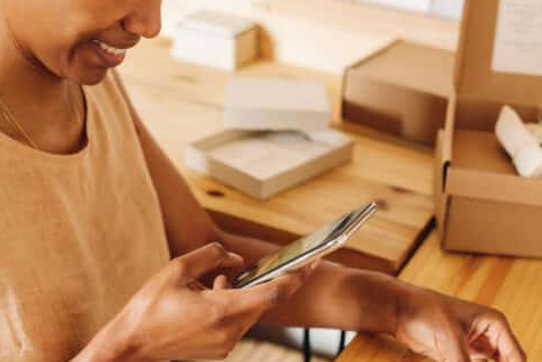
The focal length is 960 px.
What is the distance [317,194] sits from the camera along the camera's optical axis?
1401mm

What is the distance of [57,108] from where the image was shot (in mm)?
1013

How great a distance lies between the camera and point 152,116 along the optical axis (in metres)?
1.61

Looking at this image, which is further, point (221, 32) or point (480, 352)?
point (221, 32)

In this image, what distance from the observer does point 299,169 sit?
141cm

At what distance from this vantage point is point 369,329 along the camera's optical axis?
106 cm

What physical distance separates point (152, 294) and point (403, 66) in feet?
2.90

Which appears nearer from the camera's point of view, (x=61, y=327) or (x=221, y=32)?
(x=61, y=327)

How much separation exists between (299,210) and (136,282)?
1.17 ft

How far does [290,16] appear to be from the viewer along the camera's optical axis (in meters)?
1.83

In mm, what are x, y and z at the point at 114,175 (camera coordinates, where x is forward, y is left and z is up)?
(1067, 175, 6)

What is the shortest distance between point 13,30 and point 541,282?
699 millimetres

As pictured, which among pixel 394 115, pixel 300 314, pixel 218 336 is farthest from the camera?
pixel 394 115

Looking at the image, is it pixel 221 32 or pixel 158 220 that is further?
pixel 221 32

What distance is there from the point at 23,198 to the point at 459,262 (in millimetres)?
579

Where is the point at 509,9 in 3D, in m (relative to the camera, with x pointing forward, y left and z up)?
(1.37, -0.34, 0.24)

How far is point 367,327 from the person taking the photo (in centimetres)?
106

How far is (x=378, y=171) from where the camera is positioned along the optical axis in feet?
4.86

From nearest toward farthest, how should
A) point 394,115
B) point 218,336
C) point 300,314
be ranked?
point 218,336 < point 300,314 < point 394,115

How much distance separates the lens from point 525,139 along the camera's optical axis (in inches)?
50.4

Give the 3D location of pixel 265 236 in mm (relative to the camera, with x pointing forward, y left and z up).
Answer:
(1310, 8, -76)

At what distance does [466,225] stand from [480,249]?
0.04 meters

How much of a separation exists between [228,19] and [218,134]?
0.44 m
